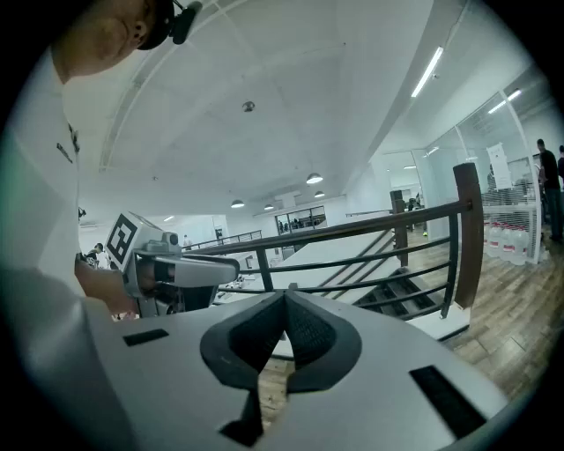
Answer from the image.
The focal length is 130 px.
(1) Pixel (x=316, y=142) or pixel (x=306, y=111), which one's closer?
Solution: pixel (x=306, y=111)
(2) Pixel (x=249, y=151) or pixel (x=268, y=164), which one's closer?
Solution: pixel (x=249, y=151)
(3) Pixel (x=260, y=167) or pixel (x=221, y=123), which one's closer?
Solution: pixel (x=221, y=123)
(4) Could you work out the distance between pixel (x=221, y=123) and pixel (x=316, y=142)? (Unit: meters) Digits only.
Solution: 2.7
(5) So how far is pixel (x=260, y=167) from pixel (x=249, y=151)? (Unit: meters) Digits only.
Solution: 1.0
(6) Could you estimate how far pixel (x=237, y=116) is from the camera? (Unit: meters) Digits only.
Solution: 2.2
